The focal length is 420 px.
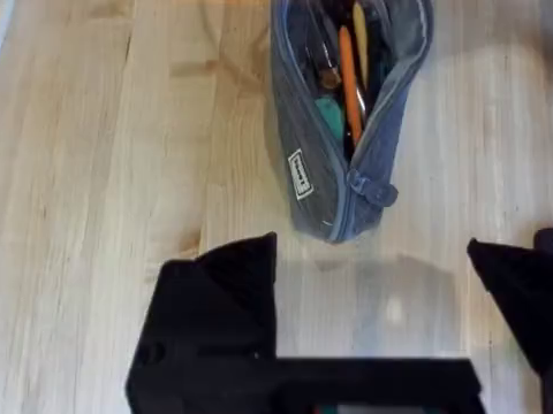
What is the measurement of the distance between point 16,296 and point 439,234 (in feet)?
1.24

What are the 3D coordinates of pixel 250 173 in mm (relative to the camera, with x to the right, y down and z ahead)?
(-24, -31, 383)

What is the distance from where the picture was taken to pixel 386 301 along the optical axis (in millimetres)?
355

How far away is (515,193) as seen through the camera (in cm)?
36.7

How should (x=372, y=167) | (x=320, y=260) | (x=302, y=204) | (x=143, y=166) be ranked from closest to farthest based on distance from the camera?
(x=372, y=167) < (x=302, y=204) < (x=320, y=260) < (x=143, y=166)

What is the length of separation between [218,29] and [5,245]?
28.6 centimetres

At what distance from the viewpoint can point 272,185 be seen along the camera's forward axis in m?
0.38

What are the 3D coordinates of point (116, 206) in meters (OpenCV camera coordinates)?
(-0.146, 0.000, 0.385)

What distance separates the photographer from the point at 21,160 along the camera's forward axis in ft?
1.31

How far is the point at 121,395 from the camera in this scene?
1.166 feet

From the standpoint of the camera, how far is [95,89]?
1.341 feet

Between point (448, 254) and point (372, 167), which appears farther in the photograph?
point (448, 254)

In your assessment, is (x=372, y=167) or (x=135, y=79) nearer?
(x=372, y=167)

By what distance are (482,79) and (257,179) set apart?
0.749 feet

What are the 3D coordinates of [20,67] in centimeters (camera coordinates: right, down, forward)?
(-25.4, -13.9, 41.8)

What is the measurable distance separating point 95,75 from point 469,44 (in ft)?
1.18

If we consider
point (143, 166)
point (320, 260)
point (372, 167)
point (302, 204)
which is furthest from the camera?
point (143, 166)

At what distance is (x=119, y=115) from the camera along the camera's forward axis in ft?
1.32

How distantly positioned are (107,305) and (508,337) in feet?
1.12

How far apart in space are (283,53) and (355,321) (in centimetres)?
22.4

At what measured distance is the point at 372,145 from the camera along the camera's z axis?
30.0 centimetres

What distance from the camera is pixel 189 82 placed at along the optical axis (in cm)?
40.4

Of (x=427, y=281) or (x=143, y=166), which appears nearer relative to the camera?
(x=427, y=281)
